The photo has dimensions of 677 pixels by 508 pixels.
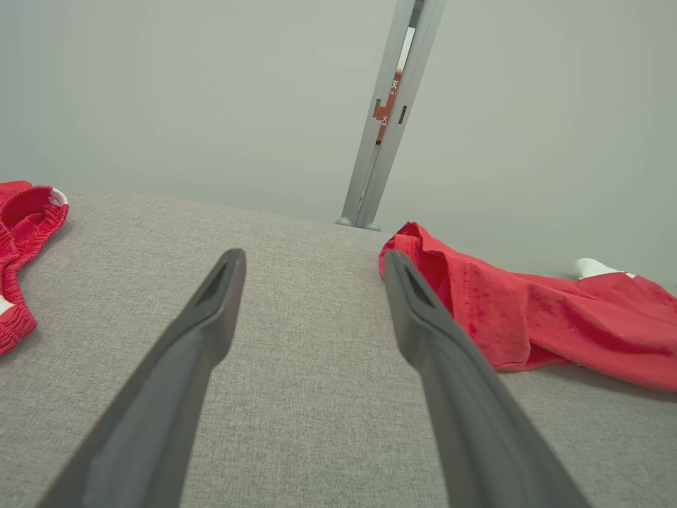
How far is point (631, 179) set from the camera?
814 millimetres

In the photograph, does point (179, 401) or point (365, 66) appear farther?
point (365, 66)

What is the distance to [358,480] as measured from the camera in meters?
0.190

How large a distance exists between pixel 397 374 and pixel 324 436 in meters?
0.075

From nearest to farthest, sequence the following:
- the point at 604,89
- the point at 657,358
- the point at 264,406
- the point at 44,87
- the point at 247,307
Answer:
the point at 264,406
the point at 247,307
the point at 657,358
the point at 44,87
the point at 604,89

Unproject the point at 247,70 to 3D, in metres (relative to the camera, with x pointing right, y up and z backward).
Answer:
(-0.169, 0.343, -0.616)

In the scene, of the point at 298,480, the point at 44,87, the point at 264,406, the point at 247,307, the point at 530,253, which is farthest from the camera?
the point at 530,253

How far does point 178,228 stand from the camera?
35.4cm

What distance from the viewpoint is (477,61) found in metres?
0.649

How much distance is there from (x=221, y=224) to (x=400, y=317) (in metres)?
0.338

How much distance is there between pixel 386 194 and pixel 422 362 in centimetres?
71.7

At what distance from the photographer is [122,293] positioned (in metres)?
0.254

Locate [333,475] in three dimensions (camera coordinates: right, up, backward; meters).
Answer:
(-0.003, -0.120, -0.189)

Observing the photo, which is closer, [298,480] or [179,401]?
[179,401]

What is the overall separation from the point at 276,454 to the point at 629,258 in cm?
108.6

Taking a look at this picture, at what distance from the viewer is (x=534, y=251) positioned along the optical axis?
35.06 inches

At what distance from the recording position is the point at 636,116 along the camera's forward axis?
73.7cm

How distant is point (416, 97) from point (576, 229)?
52.2 centimetres

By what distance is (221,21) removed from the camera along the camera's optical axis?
22.43 inches

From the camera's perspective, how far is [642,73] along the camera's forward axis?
69.2 cm

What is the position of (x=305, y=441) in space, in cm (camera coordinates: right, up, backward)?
(-1.9, -10.8, -19.9)

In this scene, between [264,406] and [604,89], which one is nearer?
[264,406]

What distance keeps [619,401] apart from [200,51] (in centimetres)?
74.3
